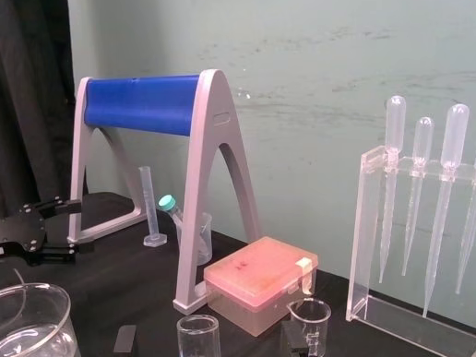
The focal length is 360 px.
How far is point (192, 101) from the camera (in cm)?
41.1
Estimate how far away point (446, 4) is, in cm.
51.6
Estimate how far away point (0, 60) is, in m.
0.916
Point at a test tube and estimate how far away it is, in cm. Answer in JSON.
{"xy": [154, 239], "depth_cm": 62.3}
